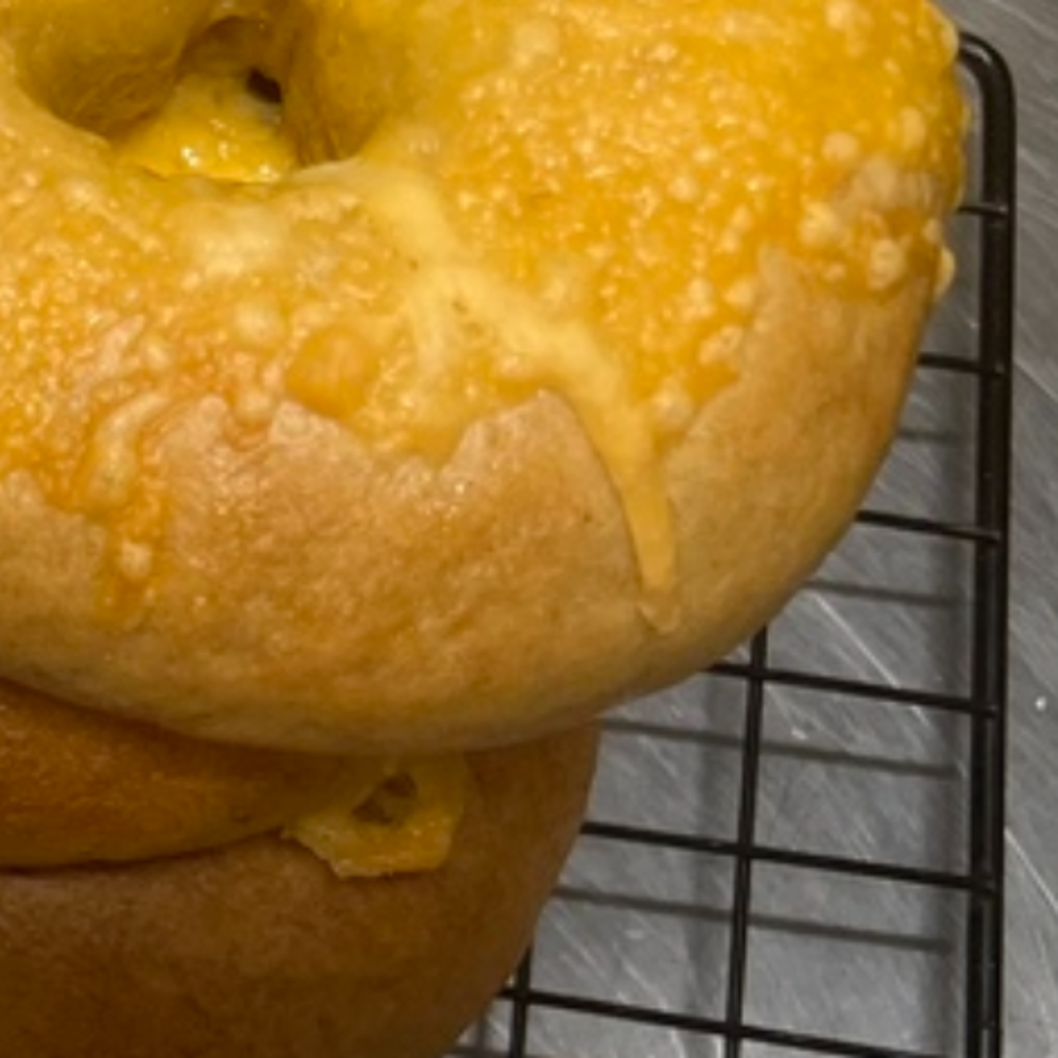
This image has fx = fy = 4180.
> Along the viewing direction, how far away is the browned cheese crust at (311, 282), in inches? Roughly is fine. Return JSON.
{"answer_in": 14}
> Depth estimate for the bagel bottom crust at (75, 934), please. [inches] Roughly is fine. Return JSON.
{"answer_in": 16}
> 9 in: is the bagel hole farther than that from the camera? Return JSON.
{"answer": true}
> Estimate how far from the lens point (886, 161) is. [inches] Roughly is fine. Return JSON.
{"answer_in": 14}
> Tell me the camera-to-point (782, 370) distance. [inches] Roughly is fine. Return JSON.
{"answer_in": 14}
